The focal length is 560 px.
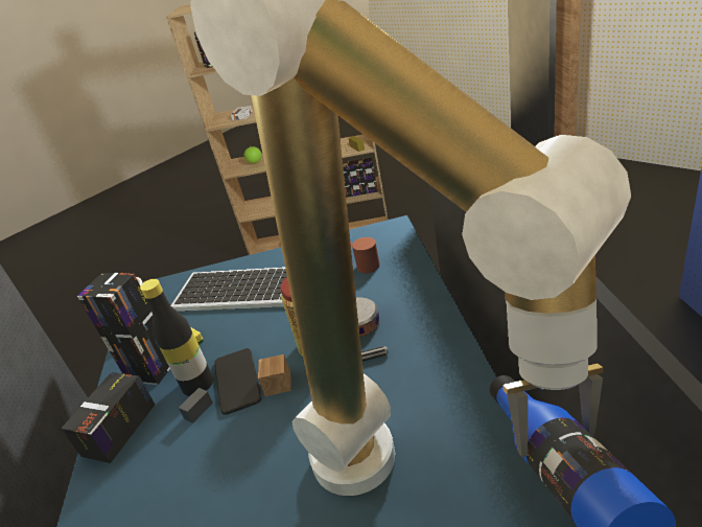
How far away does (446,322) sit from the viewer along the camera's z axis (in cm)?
104.7

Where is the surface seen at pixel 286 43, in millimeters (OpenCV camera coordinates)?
(-46, -156, 398)

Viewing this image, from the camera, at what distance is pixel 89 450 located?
0.916 m

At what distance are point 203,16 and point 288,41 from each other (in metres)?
0.080

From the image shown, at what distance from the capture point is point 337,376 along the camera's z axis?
0.674 meters

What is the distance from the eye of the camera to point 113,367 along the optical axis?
3.686 feet

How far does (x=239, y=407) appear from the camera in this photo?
3.146ft

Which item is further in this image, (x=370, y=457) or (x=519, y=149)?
(x=370, y=457)

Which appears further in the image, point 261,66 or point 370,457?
point 370,457

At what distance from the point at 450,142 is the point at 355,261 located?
0.826 meters

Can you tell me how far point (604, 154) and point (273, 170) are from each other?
0.910ft

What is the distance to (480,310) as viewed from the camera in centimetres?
119.7

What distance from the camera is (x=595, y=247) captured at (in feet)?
1.370

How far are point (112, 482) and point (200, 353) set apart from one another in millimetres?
240

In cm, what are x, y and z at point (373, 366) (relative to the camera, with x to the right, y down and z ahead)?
(4.0, 18.2, 98.8)

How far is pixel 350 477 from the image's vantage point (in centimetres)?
77.2

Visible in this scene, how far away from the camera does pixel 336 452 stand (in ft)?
2.385

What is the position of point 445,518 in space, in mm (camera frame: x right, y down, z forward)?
(125, 335, 735)

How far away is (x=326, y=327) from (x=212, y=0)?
0.343 meters

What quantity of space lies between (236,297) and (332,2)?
87.3 cm
